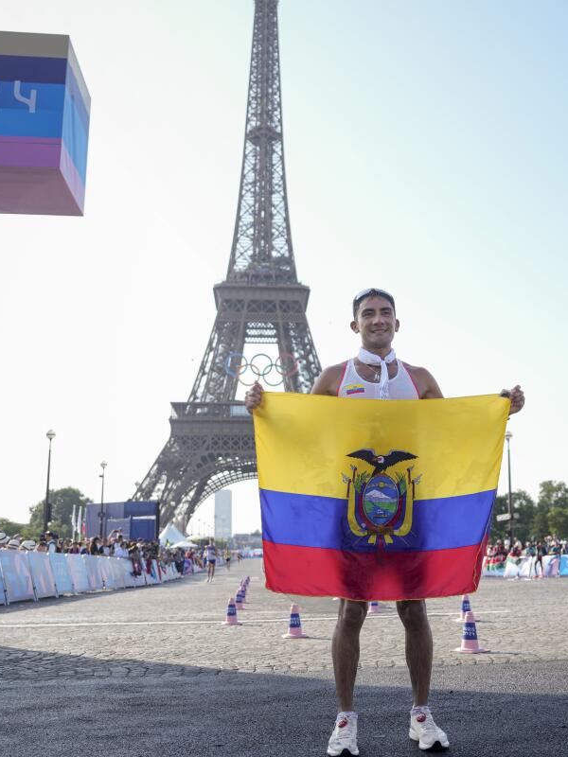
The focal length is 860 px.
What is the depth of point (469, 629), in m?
7.355
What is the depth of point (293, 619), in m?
9.156
